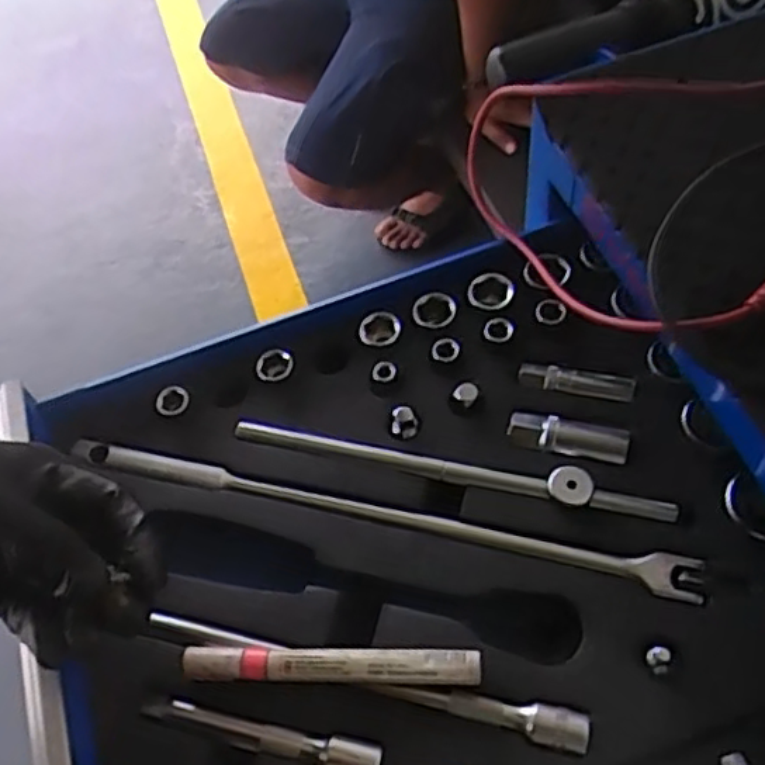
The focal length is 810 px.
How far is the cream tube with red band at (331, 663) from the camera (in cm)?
39.5
